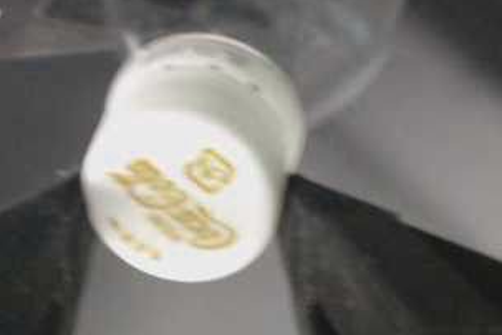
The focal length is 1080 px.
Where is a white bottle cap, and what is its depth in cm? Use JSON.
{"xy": [193, 155], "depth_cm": 15.3}
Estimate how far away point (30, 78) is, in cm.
38.3
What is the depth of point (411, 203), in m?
0.375
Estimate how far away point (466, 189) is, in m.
0.369
